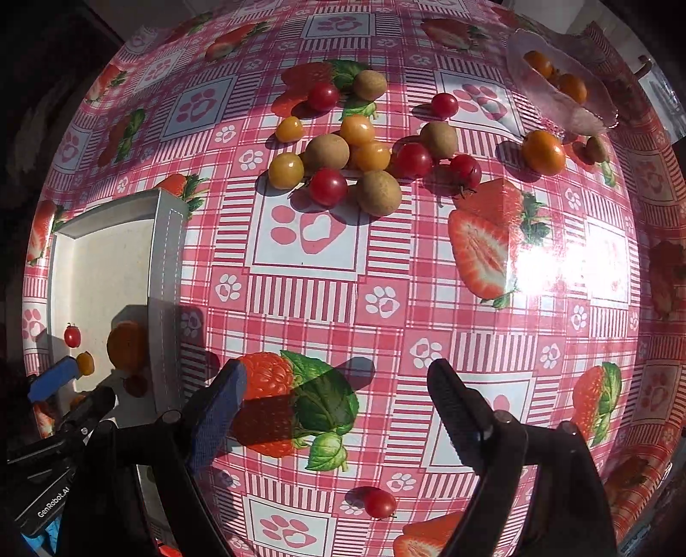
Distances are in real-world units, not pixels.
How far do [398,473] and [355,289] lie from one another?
12.8cm

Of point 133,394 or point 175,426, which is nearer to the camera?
point 175,426

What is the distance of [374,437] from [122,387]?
220 millimetres

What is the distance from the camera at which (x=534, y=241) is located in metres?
0.143

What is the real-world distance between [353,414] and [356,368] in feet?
0.101

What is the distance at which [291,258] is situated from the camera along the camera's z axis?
0.161 metres

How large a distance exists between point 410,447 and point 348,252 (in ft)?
0.432

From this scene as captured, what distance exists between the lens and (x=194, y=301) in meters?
0.167

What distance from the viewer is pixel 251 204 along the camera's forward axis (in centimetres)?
16.7

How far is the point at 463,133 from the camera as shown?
152 millimetres

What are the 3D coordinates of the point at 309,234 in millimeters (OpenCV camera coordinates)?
(-17, -36, 160)

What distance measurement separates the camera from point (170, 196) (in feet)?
0.490

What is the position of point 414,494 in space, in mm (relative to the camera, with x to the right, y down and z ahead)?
(55, 144, 141)

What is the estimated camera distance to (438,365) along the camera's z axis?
10.1cm

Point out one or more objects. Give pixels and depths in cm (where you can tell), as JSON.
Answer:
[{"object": "bare tablecloth", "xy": [309, 291], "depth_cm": 15.8}, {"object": "clear plastic bag", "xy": [558, 112]}, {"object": "single orange tomato", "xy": [543, 152], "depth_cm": 11.8}]

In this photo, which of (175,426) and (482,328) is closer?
(175,426)

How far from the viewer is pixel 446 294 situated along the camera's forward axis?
14.9cm
